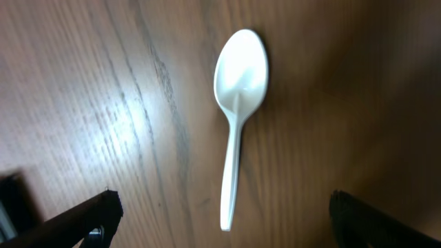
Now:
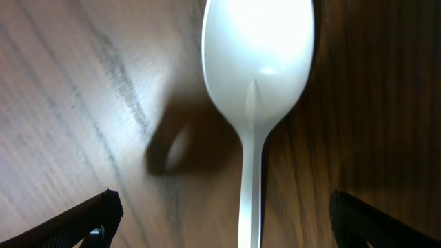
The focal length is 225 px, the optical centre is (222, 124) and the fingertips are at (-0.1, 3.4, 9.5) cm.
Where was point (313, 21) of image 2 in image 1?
[268, 66]
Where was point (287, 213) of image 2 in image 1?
[253, 175]
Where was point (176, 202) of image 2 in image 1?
[186, 164]
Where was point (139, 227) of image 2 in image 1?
[159, 182]
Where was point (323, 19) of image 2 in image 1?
[272, 66]
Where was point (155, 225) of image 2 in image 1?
[170, 180]
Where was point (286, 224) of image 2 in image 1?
[251, 183]
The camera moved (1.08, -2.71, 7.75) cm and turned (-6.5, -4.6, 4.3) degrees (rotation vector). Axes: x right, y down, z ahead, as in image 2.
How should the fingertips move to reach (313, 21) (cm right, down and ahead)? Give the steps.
Same point in image 1: (268, 66)
Lens distortion: small
Corrected for the turn = (268, 66) rotated by (6.5, 4.6, -4.3) degrees = (284, 32)
Shift in x = 284 - 313 = -29 px
Pixels from centre = 284 - 222 = 62 px
Depth = (focal length * move right - pixels from centre * move ahead) / shift = (225 * 1.08 - 62 * 7.75) / (-29) = (243 - 480.5) / (-29) = -237.5 / (-29) = 8.2 cm
Right of the camera = (x - centre x) * depth / focal length = (313 - 222) * 8.2 / 225 = 3.3 cm
Down from the camera = (y - centre y) * depth / focal length = (21 - 124) * 8.2 / 225 = -3.8 cm
Offset = (right, down, depth) - fingertips = (3.3, -3.8, 8.2) - (-0.1, 3.4, 9.5) = (3.4, -7.2, -1.3) cm
Would the fingertips close on that exact spot? no
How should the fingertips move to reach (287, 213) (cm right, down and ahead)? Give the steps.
Same point in image 1: (253, 175)
Lens distortion: small
Corrected for the turn = (253, 175) rotated by (6.5, 4.6, -4.3) degrees = (274, 146)
Shift in y = 146 - 213 = -67 px
Pixels from centre = 146 - 124 = 22 px
Depth = (focal length * move down - pixels from centre * move ahead) / shift = (225 * (-2.71) - 22 * 7.75) / (-67) = (-609.75 - 170.5) / (-67) = -780.25 / (-67) = 11.6 cm
Right of the camera = (x - centre x) * depth / focal length = (287 - 222) * 11.6 / 225 = 3.4 cm
Down from the camera = (y - centre y) * depth / focal length = (213 - 124) * 11.6 / 225 = 4.6 cm
Offset = (right, down, depth) - fingertips = (3.4, 4.6, 11.6) - (-0.1, 3.4, 9.5) = (3.5, 1.2, 2.1) cm
Would the fingertips close on that exact spot? no
